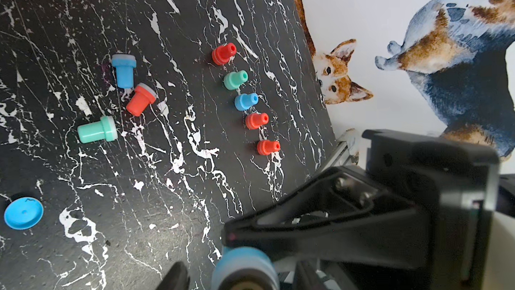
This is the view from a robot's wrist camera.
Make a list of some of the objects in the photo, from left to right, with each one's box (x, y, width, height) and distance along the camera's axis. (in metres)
- blue round lid: [4, 197, 39, 33], 0.223 m
- blue plastic nozzle: [111, 54, 25, 35], 0.278 m
- red plastic nozzle: [126, 83, 30, 34], 0.290 m
- red plastic nozzle: [212, 43, 25, 23], 0.382 m
- blue plastic nozzle: [235, 93, 24, 18], 0.407 m
- red plastic nozzle: [246, 113, 23, 17], 0.418 m
- red plastic nozzle: [257, 140, 23, 15], 0.435 m

